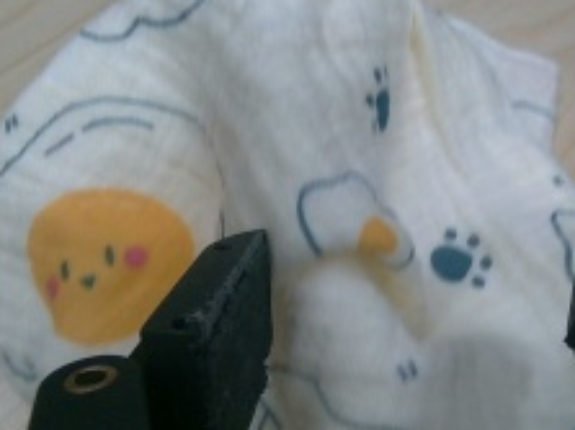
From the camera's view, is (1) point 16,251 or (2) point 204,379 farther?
(1) point 16,251

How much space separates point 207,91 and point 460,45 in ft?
0.23

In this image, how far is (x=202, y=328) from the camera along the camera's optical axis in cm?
6.9

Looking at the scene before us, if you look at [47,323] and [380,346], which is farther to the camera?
[47,323]

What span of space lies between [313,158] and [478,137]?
64 millimetres

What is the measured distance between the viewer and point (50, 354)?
0.12m

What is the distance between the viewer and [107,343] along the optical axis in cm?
11.5

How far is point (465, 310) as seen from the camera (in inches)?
5.36

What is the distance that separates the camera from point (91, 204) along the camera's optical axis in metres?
0.12

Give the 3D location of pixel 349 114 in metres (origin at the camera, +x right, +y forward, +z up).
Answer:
(0.013, 0.115, 0.021)

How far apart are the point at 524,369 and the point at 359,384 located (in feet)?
0.11

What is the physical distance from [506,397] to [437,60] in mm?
87

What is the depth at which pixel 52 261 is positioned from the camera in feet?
0.40

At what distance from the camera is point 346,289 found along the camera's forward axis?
0.10 meters

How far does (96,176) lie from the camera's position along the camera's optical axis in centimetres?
12.8

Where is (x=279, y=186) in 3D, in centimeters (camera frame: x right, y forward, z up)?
(-0.1, 10.3, 0.5)

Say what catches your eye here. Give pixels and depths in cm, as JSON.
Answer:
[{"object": "printed cloth", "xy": [344, 186], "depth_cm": 10.2}]

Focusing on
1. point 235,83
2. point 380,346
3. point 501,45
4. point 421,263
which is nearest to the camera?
point 380,346
